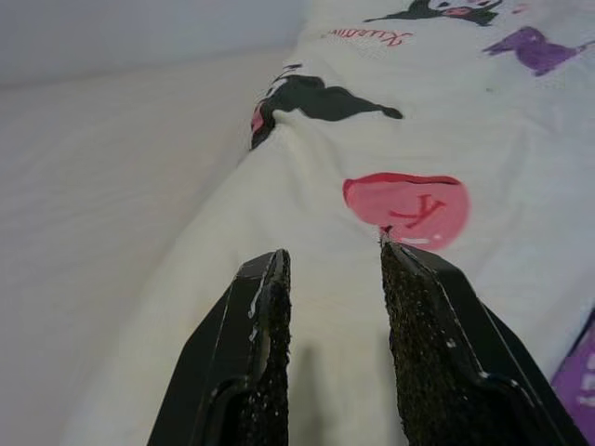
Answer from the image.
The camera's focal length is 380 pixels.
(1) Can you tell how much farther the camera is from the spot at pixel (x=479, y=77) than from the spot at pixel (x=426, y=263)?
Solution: 29.0 cm.
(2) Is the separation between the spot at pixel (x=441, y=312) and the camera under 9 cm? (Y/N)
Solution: Y.
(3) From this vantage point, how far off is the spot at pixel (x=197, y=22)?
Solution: 84.2 cm.
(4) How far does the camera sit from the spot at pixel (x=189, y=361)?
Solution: 6.6 cm.
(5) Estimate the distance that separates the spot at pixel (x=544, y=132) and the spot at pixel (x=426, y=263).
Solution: 23.7 cm.
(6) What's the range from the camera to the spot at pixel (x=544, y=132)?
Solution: 26.0 cm.
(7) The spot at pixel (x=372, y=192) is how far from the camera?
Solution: 23.4 cm.
